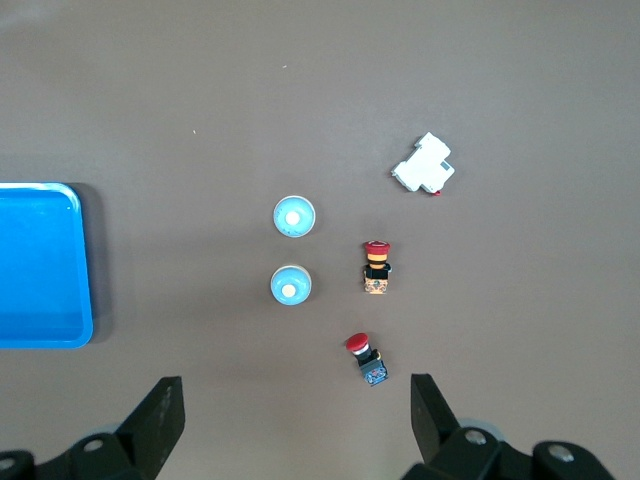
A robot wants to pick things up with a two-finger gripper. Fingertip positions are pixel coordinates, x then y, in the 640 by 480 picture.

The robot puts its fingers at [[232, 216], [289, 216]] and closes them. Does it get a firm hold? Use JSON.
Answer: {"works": false, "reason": "finger_hits_object"}

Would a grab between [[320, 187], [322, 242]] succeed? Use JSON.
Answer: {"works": false, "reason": "misses"}

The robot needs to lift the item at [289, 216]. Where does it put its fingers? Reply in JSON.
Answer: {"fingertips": [[276, 196], [314, 234]]}

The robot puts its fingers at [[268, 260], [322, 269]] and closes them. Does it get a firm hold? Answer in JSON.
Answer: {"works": false, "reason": "slips"}

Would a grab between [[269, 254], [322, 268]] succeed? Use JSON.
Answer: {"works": false, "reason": "slips"}

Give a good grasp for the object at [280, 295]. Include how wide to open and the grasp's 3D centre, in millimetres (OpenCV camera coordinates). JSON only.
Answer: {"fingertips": [[267, 272], [315, 291]], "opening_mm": 81, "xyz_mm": [-48, 64, 608]}

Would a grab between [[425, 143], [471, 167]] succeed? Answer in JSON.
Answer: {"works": false, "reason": "finger_hits_object"}

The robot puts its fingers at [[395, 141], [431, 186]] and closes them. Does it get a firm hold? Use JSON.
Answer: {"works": false, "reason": "finger_hits_object"}

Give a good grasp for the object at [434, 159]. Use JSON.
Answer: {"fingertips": [[403, 149], [444, 188]]}

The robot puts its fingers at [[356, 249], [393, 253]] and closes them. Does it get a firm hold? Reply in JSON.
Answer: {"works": true}

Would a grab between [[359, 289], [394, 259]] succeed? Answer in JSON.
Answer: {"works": true}

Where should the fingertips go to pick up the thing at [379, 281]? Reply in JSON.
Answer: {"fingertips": [[358, 265], [395, 265]]}

